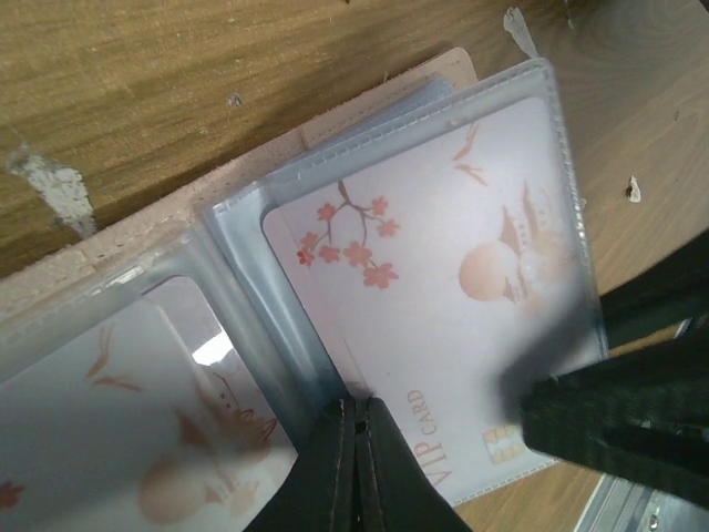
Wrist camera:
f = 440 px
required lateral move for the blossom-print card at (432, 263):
right
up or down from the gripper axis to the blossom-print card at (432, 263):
up
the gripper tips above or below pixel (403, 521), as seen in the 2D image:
above
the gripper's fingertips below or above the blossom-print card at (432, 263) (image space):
below
